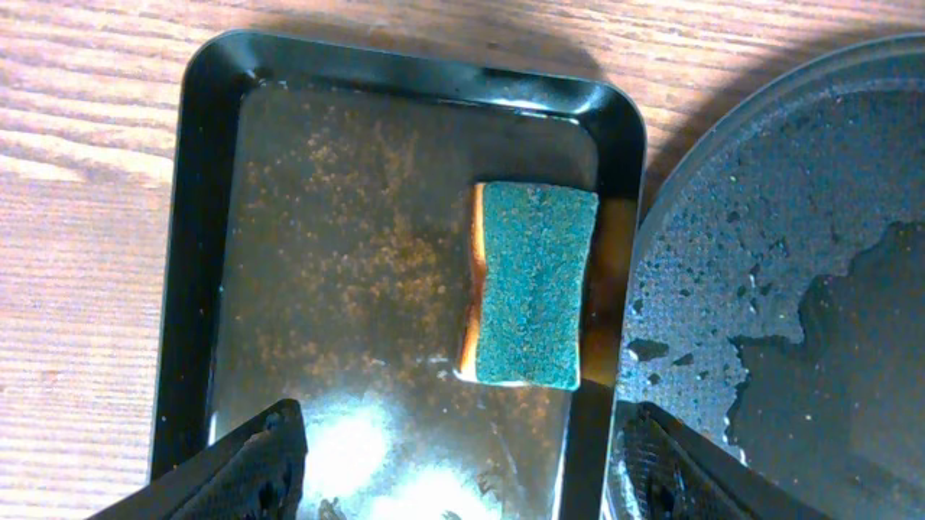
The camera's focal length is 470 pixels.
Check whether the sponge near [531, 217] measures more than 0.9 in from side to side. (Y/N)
Y.

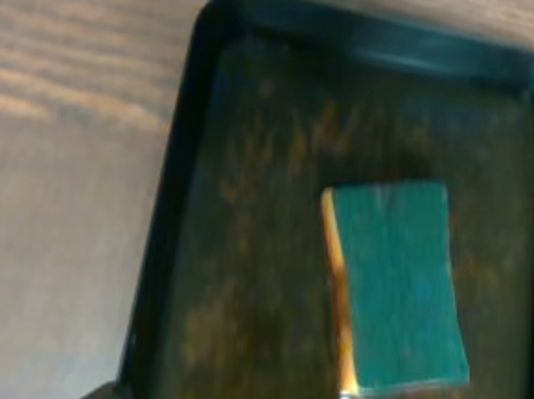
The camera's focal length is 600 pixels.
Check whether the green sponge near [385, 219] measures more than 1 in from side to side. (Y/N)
Y.

